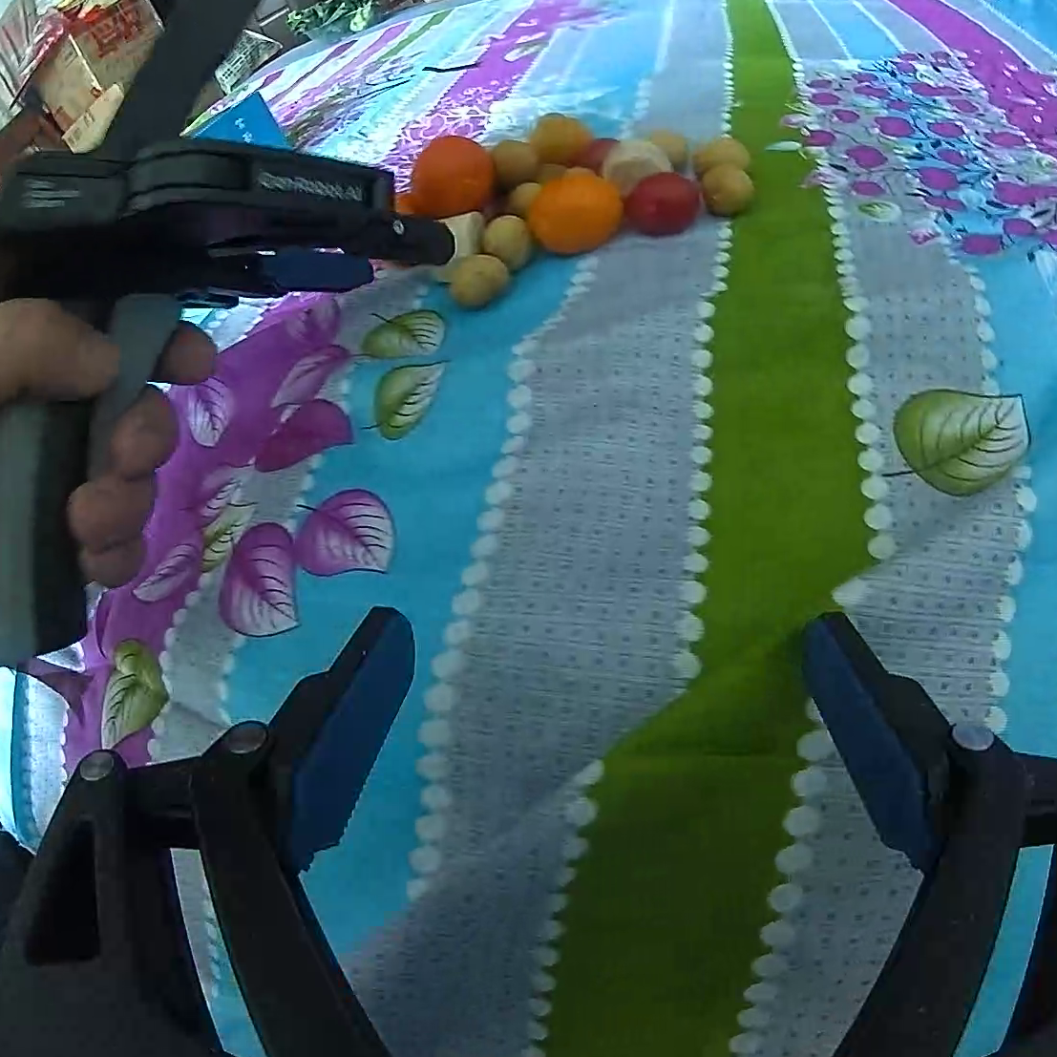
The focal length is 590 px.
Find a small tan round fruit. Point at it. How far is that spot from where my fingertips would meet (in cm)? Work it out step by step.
Where the fingertips would meet: at (616, 623), depth ≈ 12.9 cm
Small tan round fruit: at (482, 276), depth ≈ 22.7 cm
Ahead = object depth - fingertip depth = 22.7 - 12.9 = 9.8 cm
Right of the fingertips ≈ -5.4 cm
Down from the fingertips ≈ -11.2 cm
Straight-line distance = sqrt(ahead^2 + right^2 + down^2) = sqrt(9.8^2 + (-5.4)^2 + (-11.2)^2) = 15.8 cm
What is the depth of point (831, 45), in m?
0.347
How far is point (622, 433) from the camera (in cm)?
17.3
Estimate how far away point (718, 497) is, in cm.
15.5
